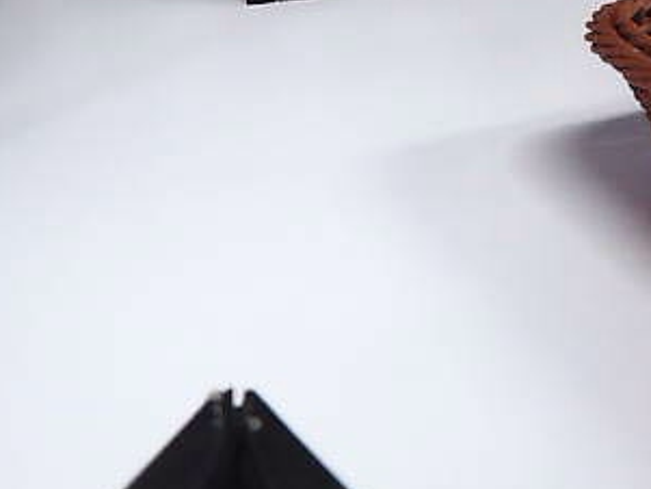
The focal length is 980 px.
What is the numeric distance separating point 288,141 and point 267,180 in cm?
3.3

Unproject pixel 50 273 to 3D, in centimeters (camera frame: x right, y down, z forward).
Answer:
(-9.8, 1.1, 34.5)

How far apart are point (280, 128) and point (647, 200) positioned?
153 mm

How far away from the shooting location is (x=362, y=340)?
0.313 meters

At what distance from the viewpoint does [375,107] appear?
0.449 metres

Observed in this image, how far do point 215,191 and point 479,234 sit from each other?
0.343 ft

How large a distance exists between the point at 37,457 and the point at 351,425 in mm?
89

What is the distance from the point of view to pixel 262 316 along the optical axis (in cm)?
32.2

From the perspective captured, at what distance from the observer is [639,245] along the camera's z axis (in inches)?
13.94

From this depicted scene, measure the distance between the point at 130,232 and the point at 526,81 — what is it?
20.7 centimetres

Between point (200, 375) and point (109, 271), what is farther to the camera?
point (109, 271)

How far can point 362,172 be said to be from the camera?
0.400 m

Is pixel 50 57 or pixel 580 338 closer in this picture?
pixel 580 338

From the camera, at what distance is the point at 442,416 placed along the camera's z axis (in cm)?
28.5

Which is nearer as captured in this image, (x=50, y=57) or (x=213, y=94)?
(x=213, y=94)

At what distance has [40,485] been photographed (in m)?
0.264

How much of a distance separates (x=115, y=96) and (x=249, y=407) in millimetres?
365

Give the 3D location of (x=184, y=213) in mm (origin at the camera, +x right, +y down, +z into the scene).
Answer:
(-54, -12, 377)

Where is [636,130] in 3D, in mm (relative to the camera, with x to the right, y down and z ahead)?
(129, -47, 423)

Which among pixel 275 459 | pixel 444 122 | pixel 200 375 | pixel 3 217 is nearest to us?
pixel 275 459

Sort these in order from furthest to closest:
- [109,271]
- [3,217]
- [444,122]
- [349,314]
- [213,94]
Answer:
1. [213,94]
2. [444,122]
3. [3,217]
4. [109,271]
5. [349,314]

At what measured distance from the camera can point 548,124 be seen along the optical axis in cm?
43.0

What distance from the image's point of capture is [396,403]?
0.289m
